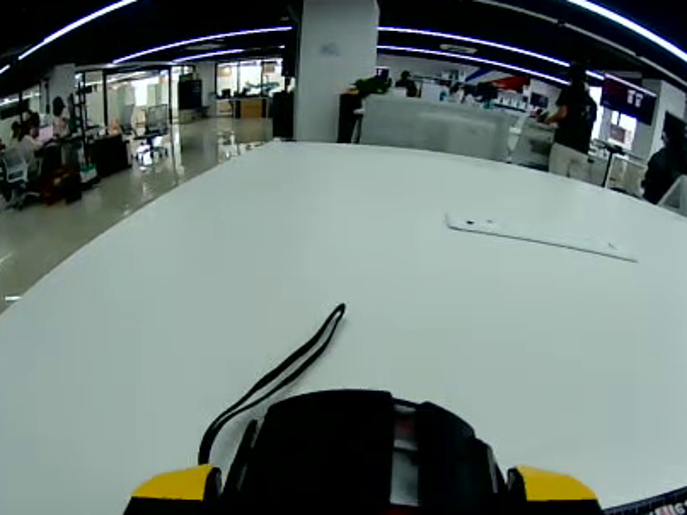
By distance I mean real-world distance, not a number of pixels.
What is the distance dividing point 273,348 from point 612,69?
7.085 metres

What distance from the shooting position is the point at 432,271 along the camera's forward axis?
1.062 feet

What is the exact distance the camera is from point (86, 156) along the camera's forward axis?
11.911ft

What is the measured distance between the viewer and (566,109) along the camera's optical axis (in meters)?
2.264

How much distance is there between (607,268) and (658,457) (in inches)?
11.47

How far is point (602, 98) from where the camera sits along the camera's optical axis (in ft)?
8.290

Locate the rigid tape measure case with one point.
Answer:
(341, 457)

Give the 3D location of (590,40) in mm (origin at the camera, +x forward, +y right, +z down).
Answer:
(3789, 3585, -3548)

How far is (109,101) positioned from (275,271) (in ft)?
20.315

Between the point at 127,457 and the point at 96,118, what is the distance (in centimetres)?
617.6

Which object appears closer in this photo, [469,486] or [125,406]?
[469,486]

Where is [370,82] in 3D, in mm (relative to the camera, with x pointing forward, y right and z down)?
(3251, 228, -1735)

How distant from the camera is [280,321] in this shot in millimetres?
251

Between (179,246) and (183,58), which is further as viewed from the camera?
(183,58)

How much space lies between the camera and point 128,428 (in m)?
0.157

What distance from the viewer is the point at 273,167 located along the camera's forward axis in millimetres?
695

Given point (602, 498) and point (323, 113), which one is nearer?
point (602, 498)

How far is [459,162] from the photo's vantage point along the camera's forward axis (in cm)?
85.3
